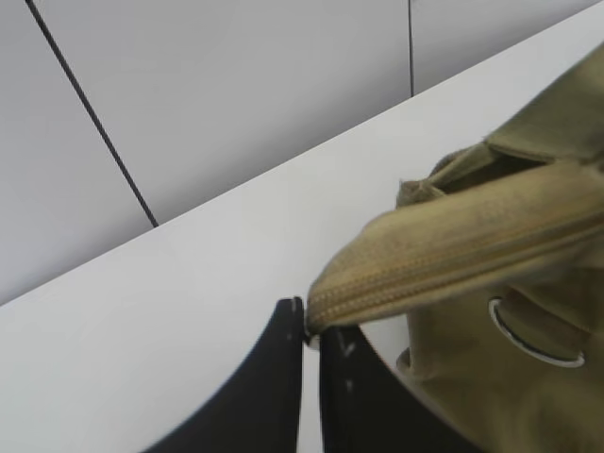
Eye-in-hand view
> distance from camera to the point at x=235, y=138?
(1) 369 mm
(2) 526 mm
2
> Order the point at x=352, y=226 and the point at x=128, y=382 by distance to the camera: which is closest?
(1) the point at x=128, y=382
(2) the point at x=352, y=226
1
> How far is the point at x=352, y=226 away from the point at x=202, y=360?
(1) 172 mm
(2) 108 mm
1
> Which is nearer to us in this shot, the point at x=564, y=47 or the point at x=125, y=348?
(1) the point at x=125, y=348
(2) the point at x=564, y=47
1
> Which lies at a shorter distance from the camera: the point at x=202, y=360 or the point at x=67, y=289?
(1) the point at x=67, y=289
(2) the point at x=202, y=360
2
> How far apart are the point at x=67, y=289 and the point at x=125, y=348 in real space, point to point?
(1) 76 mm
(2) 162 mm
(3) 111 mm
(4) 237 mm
3
